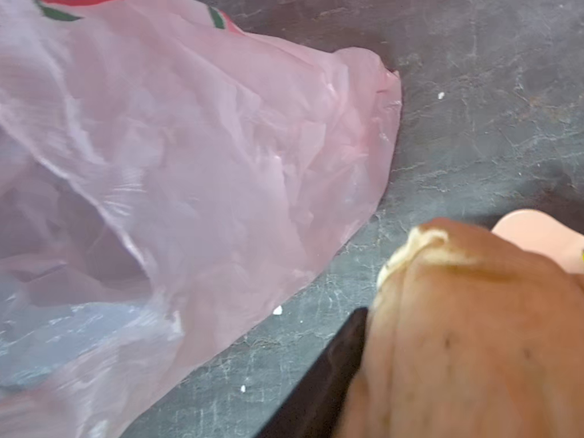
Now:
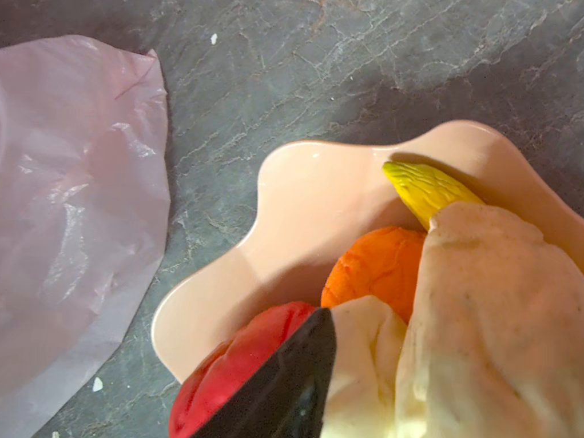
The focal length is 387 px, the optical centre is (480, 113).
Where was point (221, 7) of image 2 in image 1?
[452, 76]
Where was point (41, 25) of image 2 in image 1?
[314, 35]
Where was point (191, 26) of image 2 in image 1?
[426, 80]
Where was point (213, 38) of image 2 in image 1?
[440, 94]
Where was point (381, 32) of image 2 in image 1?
[570, 142]
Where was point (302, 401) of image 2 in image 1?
on the gripper
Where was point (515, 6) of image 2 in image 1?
out of view
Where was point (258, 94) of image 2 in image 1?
[464, 148]
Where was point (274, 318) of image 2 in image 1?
hidden
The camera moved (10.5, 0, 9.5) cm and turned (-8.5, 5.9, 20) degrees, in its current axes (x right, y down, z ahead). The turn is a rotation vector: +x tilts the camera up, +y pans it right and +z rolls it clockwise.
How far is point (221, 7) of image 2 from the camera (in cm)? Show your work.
Same point in image 1: (452, 76)
Lens distortion: small, but non-square pixels can throw off triangulation
Depth ≈ 28.7 cm
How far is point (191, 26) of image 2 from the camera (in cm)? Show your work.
Same point in image 1: (426, 80)
Lens distortion: small
With the camera's turn undone = (426, 80) rotated by (8.5, -5.9, -20) degrees = (365, 49)
Shift in x = 365 − 191 = 174 px
Pixels from centre = 365 − 480 = -115 px
Depth = (focal length × move right − pixels from centre × move ahead) ÷ shift = (387 × 10.5 − (-115) × 9.5) ÷ 174 = (4063.5 − (-1092.5)) ÷ 174 = 5156 ÷ 174 = 29.6 cm
